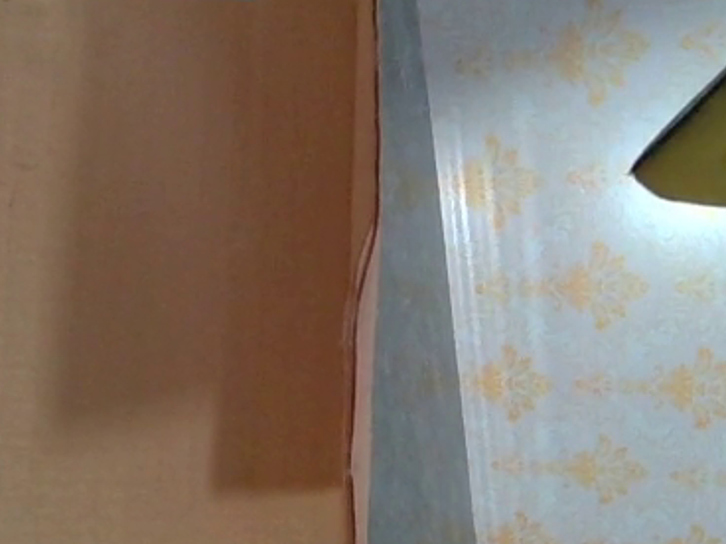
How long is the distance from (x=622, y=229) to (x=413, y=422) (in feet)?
0.566

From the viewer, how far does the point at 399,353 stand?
1.373 ft

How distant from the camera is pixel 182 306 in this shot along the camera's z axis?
106 mm

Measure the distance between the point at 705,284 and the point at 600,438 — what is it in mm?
132

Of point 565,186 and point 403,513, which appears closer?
point 403,513

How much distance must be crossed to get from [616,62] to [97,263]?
391mm

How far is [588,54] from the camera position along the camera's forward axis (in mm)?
436

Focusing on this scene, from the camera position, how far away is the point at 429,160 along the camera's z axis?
1.557ft

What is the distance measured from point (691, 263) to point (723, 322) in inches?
1.71

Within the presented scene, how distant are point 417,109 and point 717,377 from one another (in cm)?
25.4

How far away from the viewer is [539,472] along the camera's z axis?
0.557 metres

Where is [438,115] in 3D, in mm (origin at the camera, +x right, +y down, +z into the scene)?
(46, -95, 476)

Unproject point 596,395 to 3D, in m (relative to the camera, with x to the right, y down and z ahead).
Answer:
(0.158, 0.083, 0.518)

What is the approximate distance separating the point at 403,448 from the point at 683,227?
210 mm

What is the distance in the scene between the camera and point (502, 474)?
567mm

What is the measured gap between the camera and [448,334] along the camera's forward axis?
0.516 metres

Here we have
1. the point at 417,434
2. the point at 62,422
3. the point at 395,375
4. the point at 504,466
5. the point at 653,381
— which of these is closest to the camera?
the point at 62,422

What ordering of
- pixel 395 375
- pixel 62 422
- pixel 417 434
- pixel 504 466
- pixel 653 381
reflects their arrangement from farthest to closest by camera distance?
pixel 504 466
pixel 653 381
pixel 417 434
pixel 395 375
pixel 62 422

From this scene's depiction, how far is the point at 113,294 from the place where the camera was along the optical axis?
104mm

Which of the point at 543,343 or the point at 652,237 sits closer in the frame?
the point at 652,237

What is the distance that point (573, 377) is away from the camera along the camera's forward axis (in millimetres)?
518

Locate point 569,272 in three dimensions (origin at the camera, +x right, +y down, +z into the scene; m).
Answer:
(0.131, 0.001, 0.490)

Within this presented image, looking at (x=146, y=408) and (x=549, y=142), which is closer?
(x=146, y=408)
